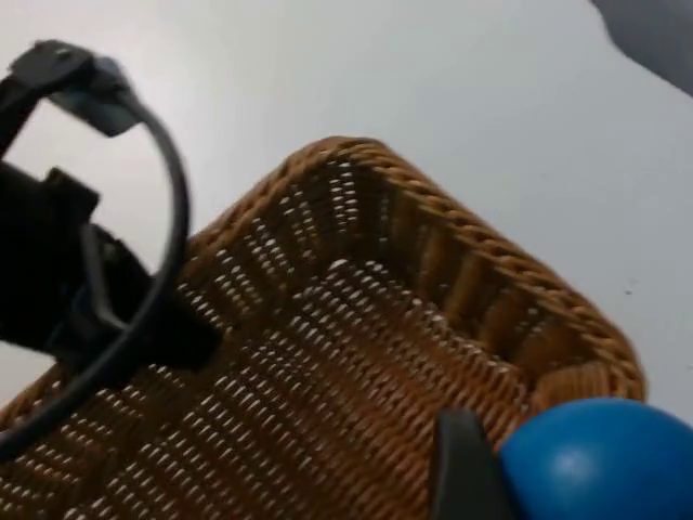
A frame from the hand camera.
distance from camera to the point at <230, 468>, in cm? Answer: Somewhere near 39.4cm.
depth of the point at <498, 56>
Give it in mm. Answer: It's 542mm away.
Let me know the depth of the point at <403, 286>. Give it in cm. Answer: It's roughly 43.7cm from the lens.
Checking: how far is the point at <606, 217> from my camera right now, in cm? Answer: I'd estimate 47.6cm.
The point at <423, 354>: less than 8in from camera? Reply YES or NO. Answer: NO.
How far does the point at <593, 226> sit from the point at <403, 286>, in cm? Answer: approx 15.0cm
